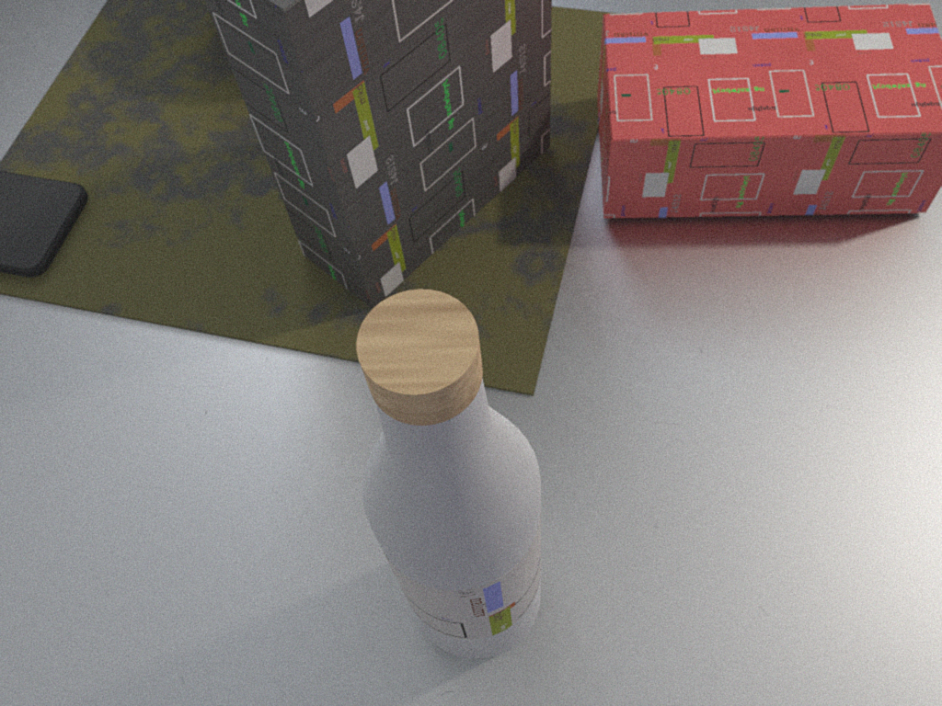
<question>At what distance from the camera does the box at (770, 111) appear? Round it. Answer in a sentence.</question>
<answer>The z-distance from the camera to the box at (770, 111) is 0.46 m.</answer>
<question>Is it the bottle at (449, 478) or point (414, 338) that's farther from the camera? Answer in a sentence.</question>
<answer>Of the bottle at (449, 478) and point (414, 338), the more remote from the camera is the bottle at (449, 478).</answer>
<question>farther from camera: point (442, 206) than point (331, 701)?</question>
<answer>Yes.</answer>
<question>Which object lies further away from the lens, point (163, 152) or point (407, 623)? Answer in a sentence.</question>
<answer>Of point (163, 152) and point (407, 623), the one farther from the camera is point (163, 152).</answer>
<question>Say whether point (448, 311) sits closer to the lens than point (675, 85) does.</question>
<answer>Yes.</answer>
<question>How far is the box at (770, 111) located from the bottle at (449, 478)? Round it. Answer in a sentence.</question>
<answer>The vector from the box at (770, 111) to the bottle at (449, 478) has a length of 0.31 m.</answer>
